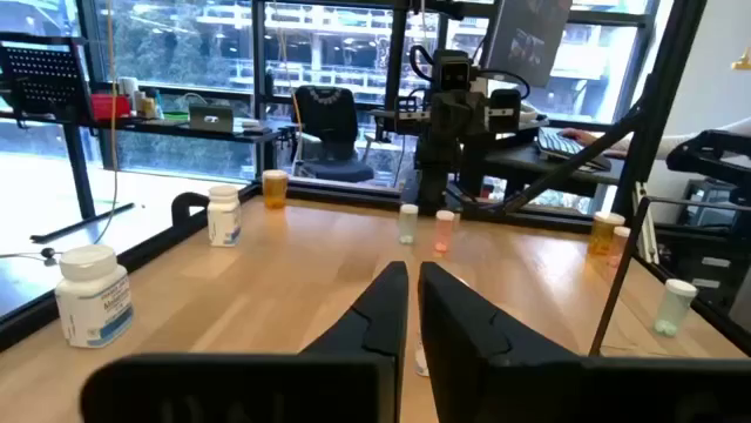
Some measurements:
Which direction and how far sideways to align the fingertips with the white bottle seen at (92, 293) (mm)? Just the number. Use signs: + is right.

-258

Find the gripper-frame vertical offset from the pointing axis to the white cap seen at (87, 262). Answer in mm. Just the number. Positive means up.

-92

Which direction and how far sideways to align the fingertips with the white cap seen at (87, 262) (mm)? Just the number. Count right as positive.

-260

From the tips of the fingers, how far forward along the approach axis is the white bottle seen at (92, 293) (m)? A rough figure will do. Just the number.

0.18

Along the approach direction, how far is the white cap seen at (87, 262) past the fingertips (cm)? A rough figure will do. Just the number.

19

